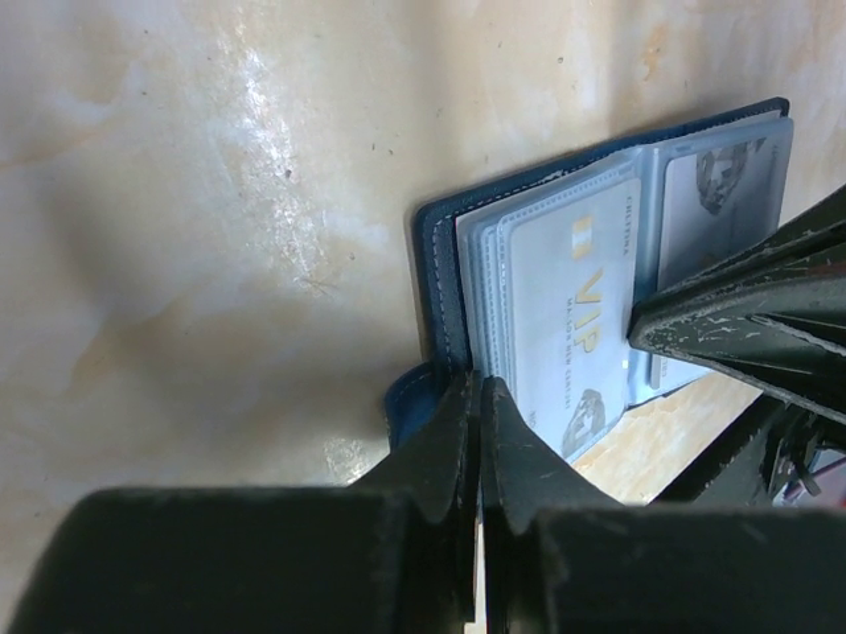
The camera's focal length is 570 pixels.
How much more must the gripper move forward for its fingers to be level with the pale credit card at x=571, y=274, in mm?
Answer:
approximately 28 mm
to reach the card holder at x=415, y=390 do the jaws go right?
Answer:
no
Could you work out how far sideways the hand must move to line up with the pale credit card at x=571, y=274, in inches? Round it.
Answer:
right by 1 in
